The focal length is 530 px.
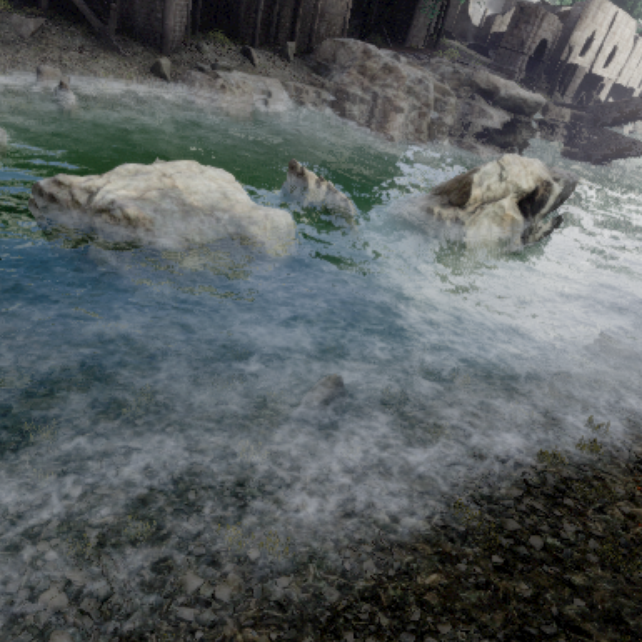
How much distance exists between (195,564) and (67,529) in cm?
163

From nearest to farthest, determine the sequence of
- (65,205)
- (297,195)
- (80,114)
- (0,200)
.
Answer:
(65,205) < (0,200) < (297,195) < (80,114)

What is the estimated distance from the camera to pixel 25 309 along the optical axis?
10489 mm

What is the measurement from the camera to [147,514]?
6.38m

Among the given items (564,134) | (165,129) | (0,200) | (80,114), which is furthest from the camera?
(564,134)

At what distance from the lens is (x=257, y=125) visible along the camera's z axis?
26.7 meters

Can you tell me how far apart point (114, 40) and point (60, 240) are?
61.3ft

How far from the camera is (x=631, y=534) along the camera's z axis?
712 cm

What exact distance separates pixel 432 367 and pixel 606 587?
5855 millimetres

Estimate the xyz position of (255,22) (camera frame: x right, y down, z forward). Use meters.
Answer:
(-4.10, -18.11, 34.25)

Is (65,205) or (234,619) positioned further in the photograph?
(65,205)

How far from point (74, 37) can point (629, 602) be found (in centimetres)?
3024

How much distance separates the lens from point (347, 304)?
14185 mm

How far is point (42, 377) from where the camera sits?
8.75 m

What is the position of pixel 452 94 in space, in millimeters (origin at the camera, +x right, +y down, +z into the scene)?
(9475, -16310, 41031)

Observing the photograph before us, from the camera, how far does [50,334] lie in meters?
9.94

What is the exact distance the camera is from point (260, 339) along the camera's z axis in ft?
37.7

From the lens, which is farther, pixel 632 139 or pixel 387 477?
pixel 632 139

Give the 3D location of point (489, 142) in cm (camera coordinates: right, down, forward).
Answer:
(1236, -1300, 4155)

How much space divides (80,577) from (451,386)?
25.1 feet

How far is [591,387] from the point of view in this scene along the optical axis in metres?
11.8

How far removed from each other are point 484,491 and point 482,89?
42.9 metres

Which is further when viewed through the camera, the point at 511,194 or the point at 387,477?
the point at 511,194
